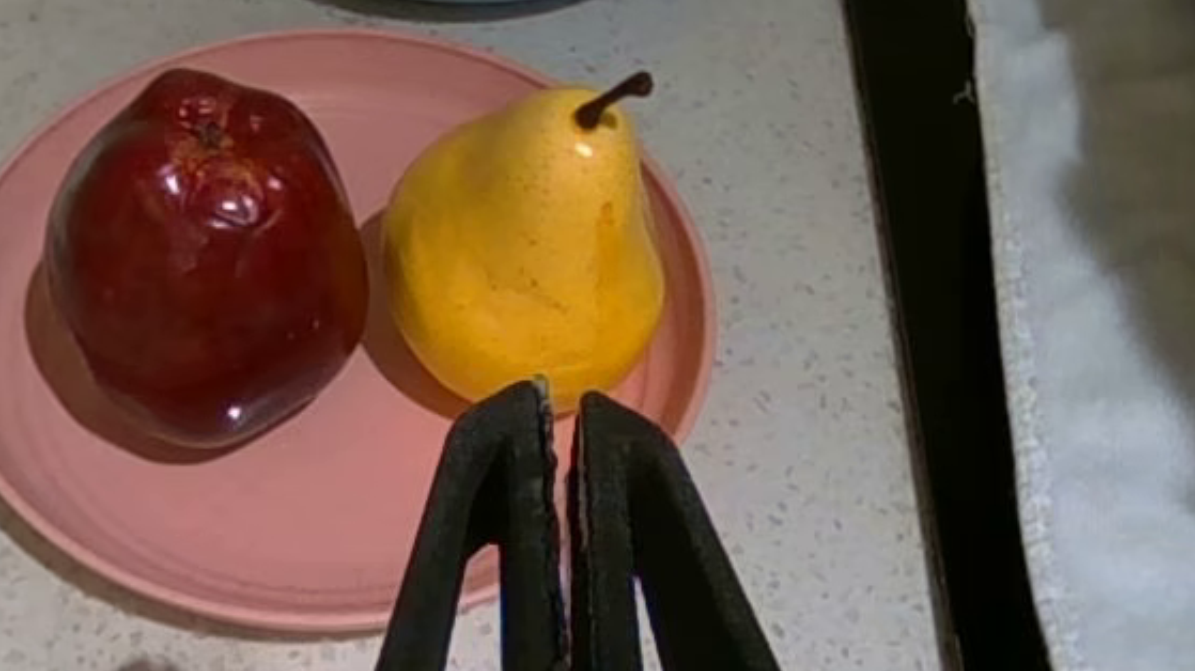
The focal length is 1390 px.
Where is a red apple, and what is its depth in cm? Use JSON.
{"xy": [199, 233], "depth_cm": 28.9}
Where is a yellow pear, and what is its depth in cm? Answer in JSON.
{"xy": [522, 261], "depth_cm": 31.4}
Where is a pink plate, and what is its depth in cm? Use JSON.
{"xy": [257, 533], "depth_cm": 33.5}
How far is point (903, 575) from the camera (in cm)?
35.2
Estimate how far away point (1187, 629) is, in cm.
33.6
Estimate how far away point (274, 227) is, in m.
0.293
